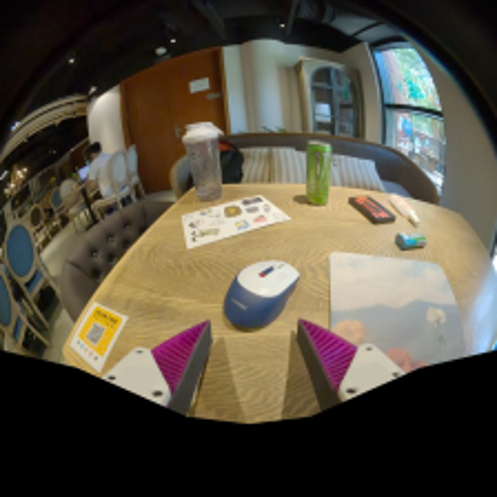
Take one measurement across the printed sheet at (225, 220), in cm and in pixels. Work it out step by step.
Physical span ≈ 21.1 cm
Edge pixels: (185, 232), (274, 206)
Span in the image = √((274 - 185)² + (232 - 206)²) = 93 px
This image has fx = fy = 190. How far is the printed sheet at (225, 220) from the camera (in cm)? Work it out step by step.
Distance from the camera = focal length · physical span / span in the image = 190 · 21.1 / 93 = 43.1 cm
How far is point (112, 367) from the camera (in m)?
0.158
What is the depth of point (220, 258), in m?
0.316
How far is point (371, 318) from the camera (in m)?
0.191
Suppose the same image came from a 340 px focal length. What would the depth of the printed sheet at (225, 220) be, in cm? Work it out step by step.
Distance from the camera = focal length · physical span / span in the image = 340 · 21.1 / 93 = 77.1 cm
